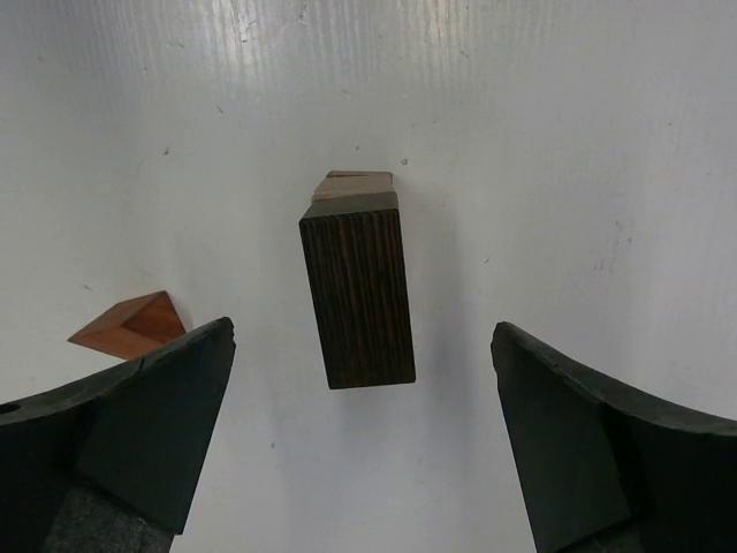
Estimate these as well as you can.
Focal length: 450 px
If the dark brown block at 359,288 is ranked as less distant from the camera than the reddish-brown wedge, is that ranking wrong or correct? correct
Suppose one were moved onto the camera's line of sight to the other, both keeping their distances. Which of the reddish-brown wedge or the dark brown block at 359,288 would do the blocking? the dark brown block
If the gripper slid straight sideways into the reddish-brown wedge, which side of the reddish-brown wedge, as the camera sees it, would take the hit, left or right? right
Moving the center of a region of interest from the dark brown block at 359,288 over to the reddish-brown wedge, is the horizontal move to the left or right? left
